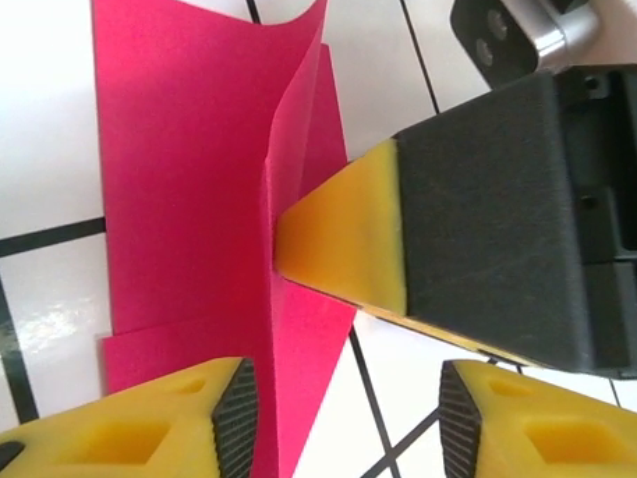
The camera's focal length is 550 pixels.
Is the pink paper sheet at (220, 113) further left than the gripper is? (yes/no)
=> yes
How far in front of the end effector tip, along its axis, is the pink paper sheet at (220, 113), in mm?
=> 95 millimeters
